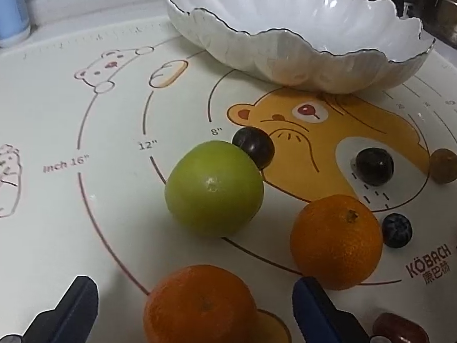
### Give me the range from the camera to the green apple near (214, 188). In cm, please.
13.8 cm.

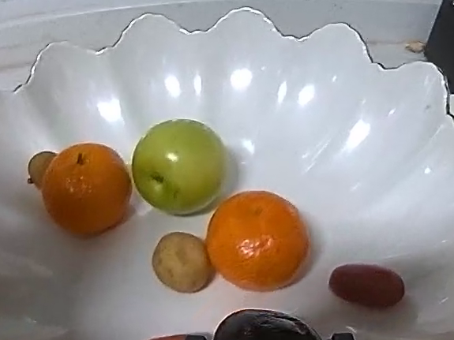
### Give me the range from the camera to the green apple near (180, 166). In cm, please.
22.6 cm.

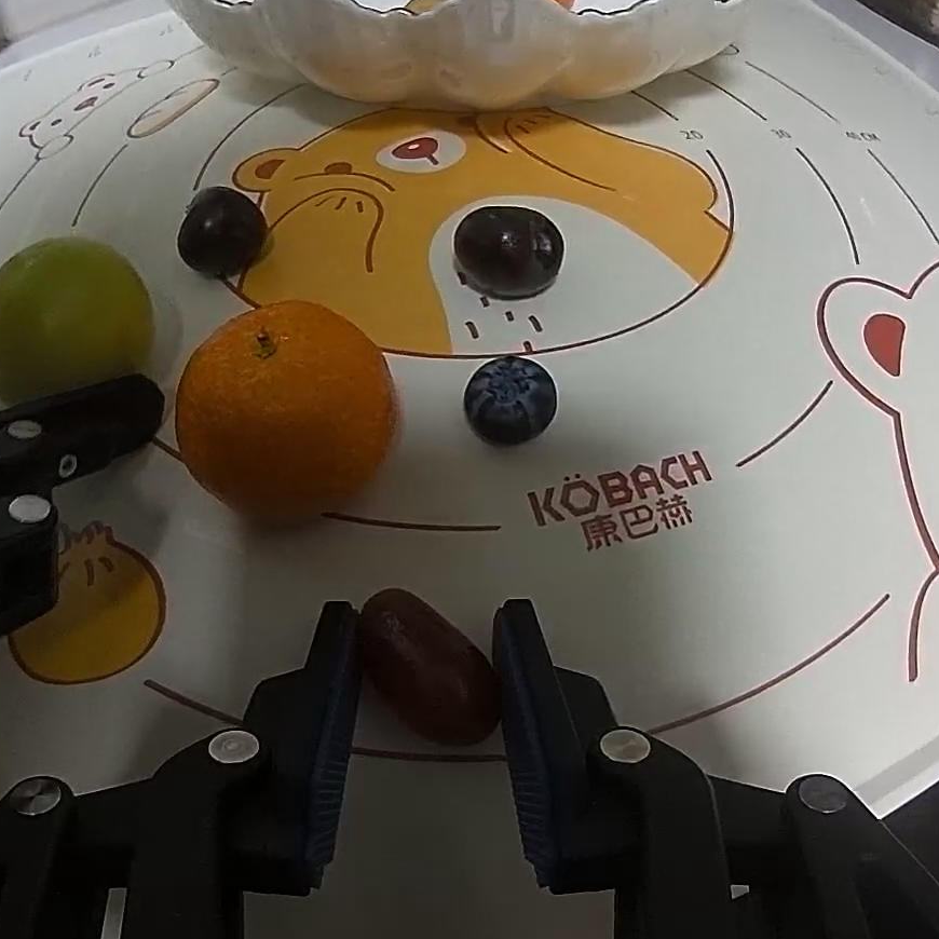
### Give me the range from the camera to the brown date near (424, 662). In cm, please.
10.9 cm.

